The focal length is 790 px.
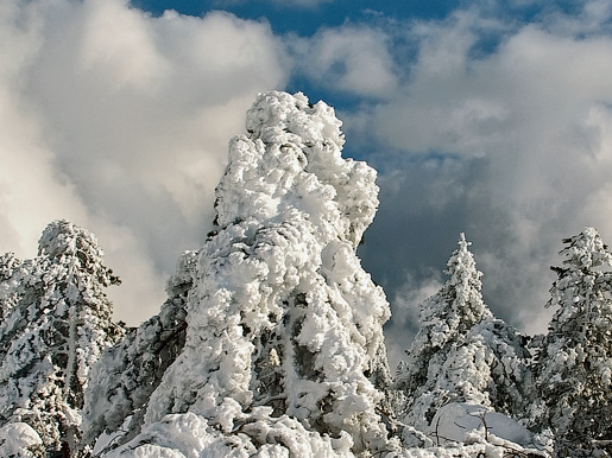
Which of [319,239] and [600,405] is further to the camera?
[600,405]

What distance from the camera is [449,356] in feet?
87.0

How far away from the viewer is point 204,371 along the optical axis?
9.84 m

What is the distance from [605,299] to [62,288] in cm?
1623

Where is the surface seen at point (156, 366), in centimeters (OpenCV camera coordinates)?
(-217, 201, 1140)

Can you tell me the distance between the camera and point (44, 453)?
70.1 ft

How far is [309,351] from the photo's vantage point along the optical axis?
10454 mm

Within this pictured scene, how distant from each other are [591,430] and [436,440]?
13299mm

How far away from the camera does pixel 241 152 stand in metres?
11.7

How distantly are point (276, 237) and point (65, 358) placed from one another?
49.2ft

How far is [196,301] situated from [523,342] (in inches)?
803

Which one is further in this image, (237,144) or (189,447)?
(237,144)

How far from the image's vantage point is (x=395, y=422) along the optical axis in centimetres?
1071

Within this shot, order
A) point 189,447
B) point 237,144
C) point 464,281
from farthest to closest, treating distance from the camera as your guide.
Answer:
point 464,281, point 237,144, point 189,447

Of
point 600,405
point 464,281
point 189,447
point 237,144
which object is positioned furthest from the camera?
point 464,281

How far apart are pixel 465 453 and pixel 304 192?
4361 mm

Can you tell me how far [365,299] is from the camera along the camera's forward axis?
11.1 m

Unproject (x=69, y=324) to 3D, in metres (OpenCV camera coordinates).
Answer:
(-6.89, 2.83, 22.99)

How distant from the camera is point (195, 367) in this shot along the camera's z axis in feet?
32.4

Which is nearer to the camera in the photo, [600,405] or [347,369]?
[347,369]

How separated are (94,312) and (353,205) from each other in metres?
13.0

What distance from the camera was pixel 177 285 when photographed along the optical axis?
447 inches

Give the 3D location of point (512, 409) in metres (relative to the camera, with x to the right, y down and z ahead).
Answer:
(7.27, 6.41, 27.39)
